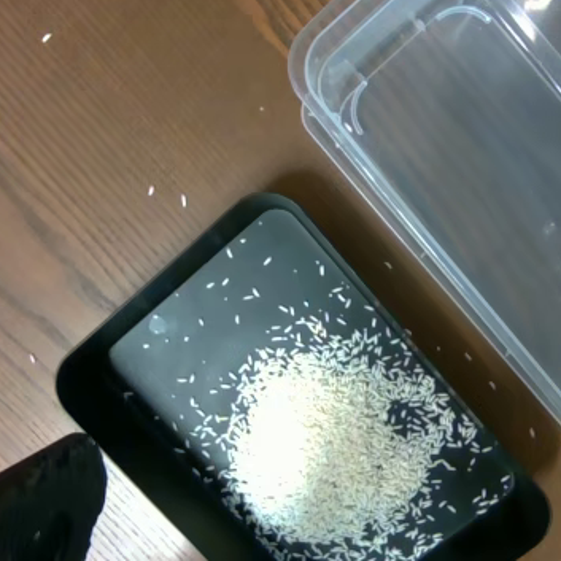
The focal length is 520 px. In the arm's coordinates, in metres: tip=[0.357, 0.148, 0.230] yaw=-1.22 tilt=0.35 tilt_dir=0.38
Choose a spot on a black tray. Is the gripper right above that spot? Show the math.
Black tray: at (123, 401)
Spot straight below the gripper: (333, 287)
Gap right in the picture: about -0.140 m
Gap up in the picture: about -0.081 m
Picture right, in the arm's axes = (cos(yaw), sin(yaw)) = (cos(-1.22), sin(-1.22)) = (0.344, -0.939)
Picture up, in the arm's axes = (-sin(yaw), cos(yaw)) = (0.939, 0.344)
Move = gap right * picture right + gap up * picture up = -0.140 * (0.344, -0.939) + (-0.081) * (0.939, 0.344) = (-0.124, 0.104) m
Target = tip + move = (0.357, 0.148) + (-0.124, 0.104) = (0.233, 0.252) m
Length of the move = sqrt((-0.124)^2 + 0.104^2) = 0.162 m
Lined up (within 0.02 m)? 0.162 >= 0.02, so no
